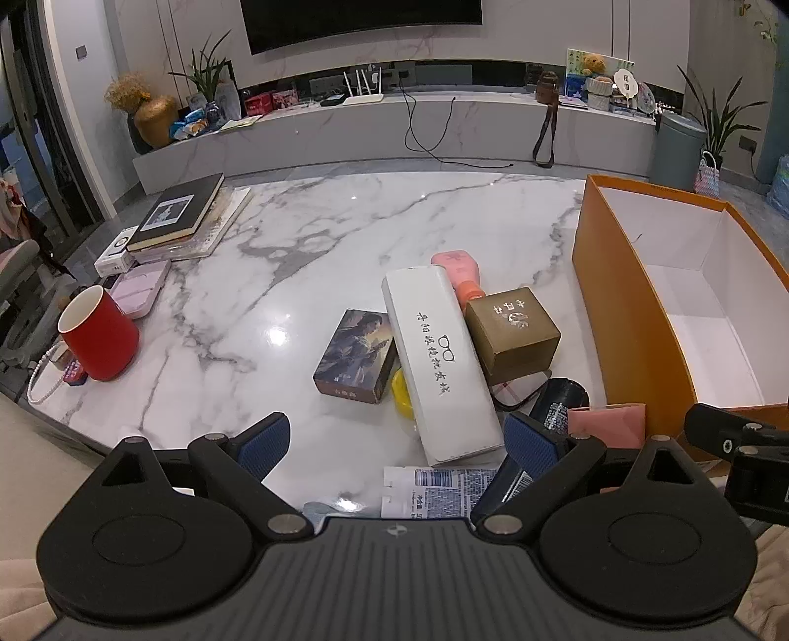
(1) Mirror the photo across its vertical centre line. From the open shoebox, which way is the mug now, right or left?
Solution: right
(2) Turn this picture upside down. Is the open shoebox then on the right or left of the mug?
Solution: left
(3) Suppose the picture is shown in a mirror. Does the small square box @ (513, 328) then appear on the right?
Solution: no
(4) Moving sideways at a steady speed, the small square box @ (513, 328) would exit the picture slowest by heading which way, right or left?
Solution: left
